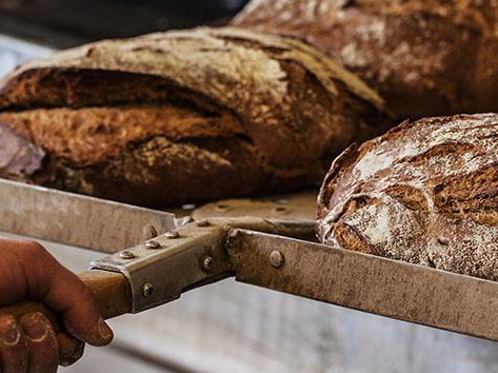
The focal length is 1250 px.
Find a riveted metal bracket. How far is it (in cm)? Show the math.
Location: (171, 262)
Edges: (90, 268), (223, 246)
Size in the image = √((223 - 90)² + (268 - 246)²) = 135 px
Real size ≈ 7.5 cm
Depth = focal length · real size / size in the image = 1250 · 7.5 / 135 = 69.4 cm
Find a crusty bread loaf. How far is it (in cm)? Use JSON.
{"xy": [171, 119], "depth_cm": 87.1}
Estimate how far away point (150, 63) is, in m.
0.881
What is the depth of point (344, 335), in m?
0.977
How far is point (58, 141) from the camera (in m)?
0.860
